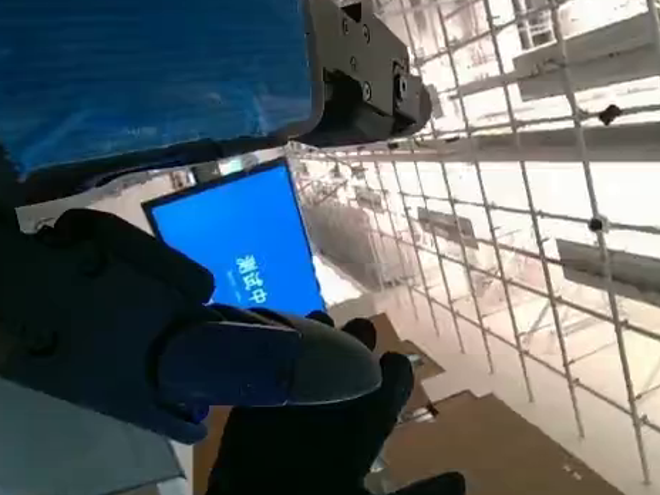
1. In three-dimensional space, how far apart are the blue monitor screen at 239,243 and pixel 98,443, in feet?
1.7
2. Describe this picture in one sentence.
A dark robotic hand is in the foreground of a tilted indoor view, with a lit blue display, brown cardboard-like surfaces and a tall metal lattice against a bright background.
3. Is the blue monitor screen at 239,243 in front of pixel 653,175, as seen from the camera? True or false?
True.
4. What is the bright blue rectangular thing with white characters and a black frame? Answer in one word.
Screen
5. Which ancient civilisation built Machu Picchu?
The Inca
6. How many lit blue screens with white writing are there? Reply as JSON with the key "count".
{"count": 1}
